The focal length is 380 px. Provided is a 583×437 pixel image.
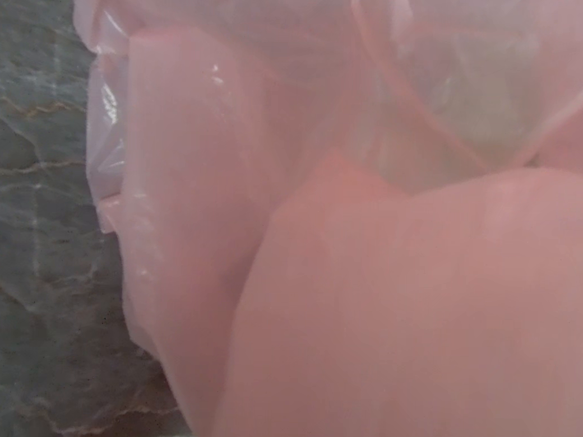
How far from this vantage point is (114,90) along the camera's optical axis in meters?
0.123

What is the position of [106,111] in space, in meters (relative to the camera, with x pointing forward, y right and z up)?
(0.123, -0.054, 0.031)

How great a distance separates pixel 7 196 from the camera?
0.377 feet

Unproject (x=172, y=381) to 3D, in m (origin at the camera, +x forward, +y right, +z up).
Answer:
(0.127, -0.034, -0.045)

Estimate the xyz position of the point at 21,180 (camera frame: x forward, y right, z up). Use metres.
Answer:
(0.116, -0.071, 0.011)

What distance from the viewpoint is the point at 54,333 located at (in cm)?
11.9

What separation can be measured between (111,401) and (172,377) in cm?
1.6

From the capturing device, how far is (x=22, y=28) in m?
0.115

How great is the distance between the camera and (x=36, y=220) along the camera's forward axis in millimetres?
117

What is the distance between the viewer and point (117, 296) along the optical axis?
0.124 m

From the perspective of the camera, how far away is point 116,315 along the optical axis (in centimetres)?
12.4

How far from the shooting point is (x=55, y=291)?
0.119 m

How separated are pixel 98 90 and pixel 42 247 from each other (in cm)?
4.4

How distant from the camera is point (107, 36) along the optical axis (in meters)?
0.123
